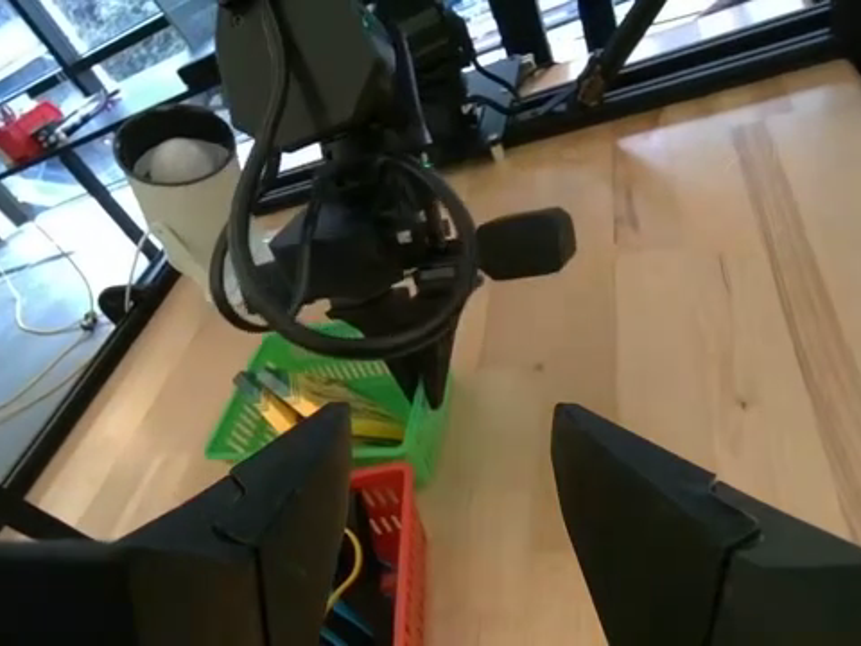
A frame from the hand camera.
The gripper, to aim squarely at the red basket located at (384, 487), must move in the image down.
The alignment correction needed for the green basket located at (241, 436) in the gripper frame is 11.5 cm left and 14.6 cm down.
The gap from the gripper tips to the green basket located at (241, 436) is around 30.8 cm.
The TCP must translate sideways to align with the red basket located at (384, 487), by 1.7 cm left.
